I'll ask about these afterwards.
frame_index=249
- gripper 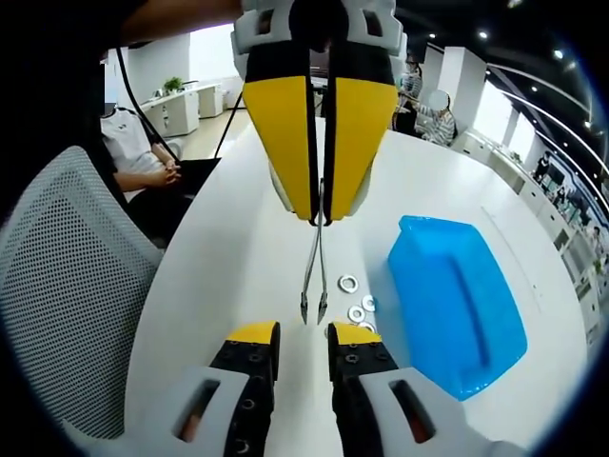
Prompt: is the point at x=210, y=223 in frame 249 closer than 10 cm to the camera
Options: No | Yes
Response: No

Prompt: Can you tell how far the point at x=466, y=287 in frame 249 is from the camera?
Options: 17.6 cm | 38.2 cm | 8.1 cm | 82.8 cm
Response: 17.6 cm

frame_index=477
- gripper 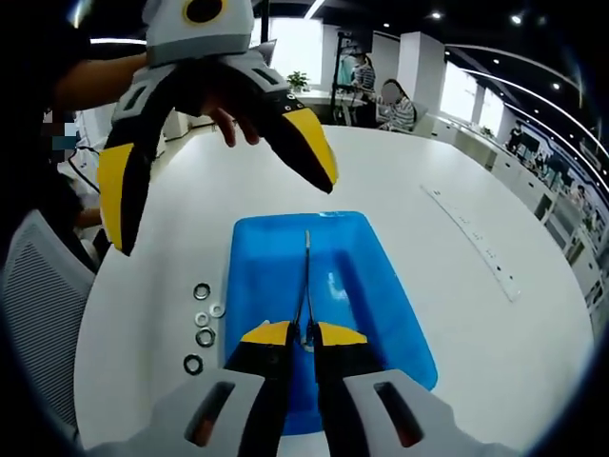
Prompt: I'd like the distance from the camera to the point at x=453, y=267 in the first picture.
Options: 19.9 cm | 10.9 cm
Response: 19.9 cm

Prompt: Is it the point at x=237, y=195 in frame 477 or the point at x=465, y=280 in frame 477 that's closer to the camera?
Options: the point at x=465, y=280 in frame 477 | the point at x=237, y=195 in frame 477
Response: the point at x=465, y=280 in frame 477

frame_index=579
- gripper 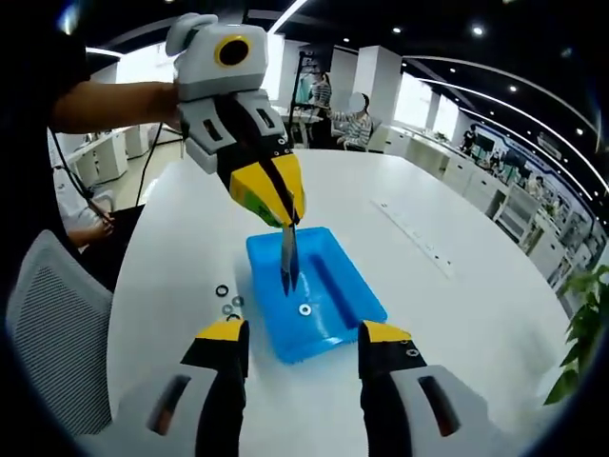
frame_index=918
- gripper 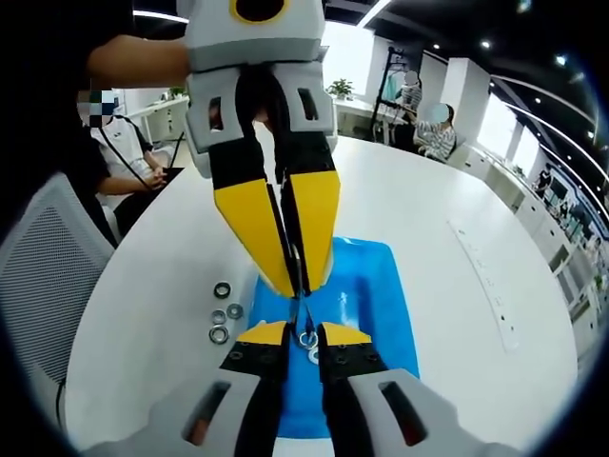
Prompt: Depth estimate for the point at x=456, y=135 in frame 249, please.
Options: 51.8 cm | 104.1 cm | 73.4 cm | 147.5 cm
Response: 147.5 cm

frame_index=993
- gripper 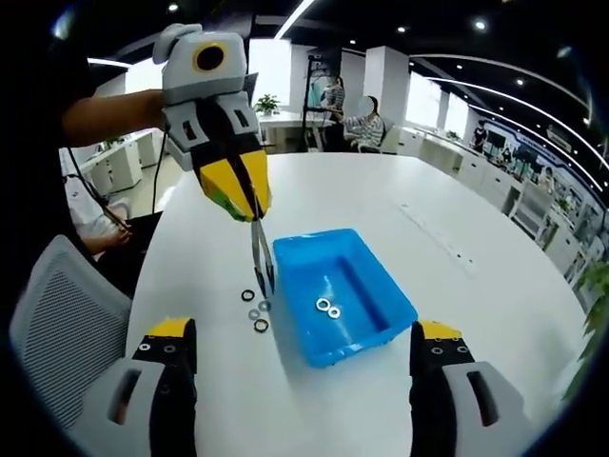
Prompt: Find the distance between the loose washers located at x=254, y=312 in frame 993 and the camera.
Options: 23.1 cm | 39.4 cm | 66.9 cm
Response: 23.1 cm

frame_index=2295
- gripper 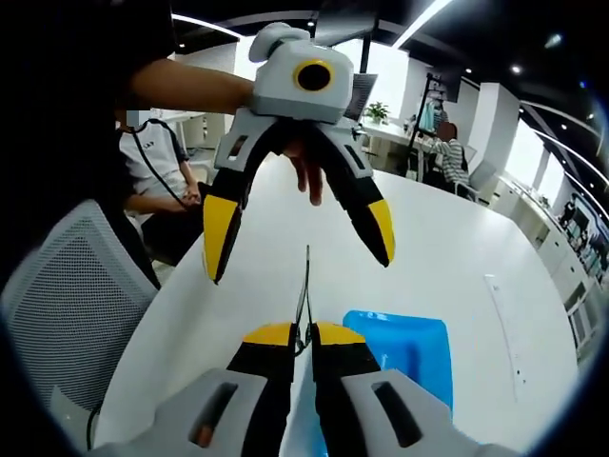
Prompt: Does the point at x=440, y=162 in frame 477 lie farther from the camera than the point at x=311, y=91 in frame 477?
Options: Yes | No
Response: No

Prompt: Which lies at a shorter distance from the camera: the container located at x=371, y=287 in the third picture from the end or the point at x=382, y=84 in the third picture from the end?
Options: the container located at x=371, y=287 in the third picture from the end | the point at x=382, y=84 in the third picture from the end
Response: the container located at x=371, y=287 in the third picture from the end

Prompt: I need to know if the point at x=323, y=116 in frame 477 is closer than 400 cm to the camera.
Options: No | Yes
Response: Yes

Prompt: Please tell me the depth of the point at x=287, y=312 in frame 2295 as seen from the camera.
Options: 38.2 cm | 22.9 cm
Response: 22.9 cm

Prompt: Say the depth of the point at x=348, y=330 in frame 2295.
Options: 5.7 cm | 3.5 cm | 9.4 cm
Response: 9.4 cm

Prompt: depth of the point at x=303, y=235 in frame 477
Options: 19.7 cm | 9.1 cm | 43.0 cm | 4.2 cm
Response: 19.7 cm

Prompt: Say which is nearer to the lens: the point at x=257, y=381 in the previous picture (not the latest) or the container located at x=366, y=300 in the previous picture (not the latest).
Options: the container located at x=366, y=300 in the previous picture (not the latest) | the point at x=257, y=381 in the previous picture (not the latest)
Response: the point at x=257, y=381 in the previous picture (not the latest)

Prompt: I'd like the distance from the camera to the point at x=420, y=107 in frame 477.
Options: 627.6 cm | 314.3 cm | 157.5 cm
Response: 157.5 cm

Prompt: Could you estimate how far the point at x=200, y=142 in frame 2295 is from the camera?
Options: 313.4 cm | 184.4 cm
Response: 313.4 cm

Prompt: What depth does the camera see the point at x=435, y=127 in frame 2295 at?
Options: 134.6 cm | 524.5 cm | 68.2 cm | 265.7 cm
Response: 134.6 cm

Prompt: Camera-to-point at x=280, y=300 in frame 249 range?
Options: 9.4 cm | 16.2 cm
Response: 16.2 cm

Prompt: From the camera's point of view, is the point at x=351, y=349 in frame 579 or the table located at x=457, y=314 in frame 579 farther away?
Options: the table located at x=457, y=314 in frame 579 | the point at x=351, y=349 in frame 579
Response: the table located at x=457, y=314 in frame 579

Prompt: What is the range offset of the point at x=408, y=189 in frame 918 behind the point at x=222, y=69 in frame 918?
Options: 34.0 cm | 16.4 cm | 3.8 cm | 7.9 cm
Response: 34.0 cm

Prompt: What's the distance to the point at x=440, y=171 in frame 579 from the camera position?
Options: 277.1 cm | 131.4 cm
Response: 277.1 cm

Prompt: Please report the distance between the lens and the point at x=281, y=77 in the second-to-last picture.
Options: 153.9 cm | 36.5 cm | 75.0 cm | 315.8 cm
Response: 315.8 cm

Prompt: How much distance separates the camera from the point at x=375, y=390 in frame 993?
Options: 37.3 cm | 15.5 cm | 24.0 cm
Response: 15.5 cm

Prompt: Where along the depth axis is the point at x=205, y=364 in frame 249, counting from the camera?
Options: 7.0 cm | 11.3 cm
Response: 11.3 cm

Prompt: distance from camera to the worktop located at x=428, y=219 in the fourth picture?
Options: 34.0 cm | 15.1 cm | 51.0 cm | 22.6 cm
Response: 34.0 cm

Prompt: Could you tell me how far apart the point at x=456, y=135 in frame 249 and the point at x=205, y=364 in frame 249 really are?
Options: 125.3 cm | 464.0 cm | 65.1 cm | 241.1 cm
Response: 241.1 cm

